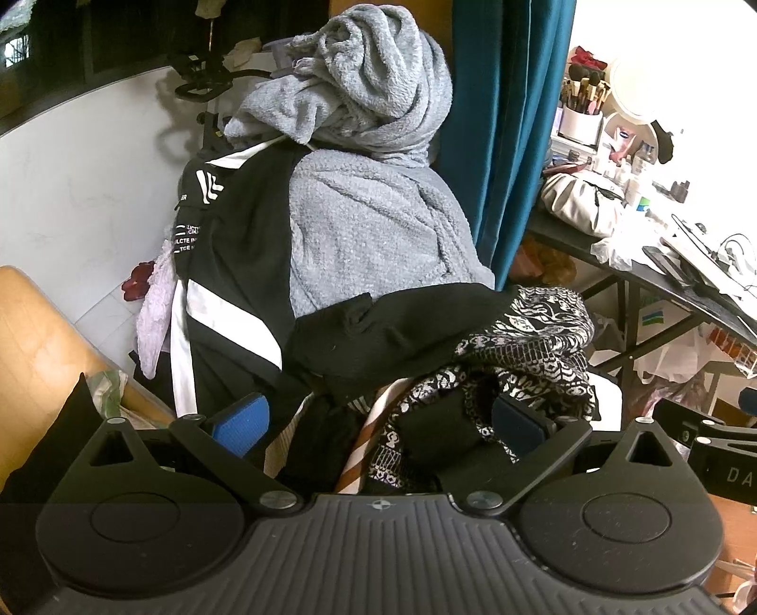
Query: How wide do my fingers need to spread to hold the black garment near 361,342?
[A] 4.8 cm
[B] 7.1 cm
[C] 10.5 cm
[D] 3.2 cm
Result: C
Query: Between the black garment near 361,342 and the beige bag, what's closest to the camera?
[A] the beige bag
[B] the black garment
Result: B
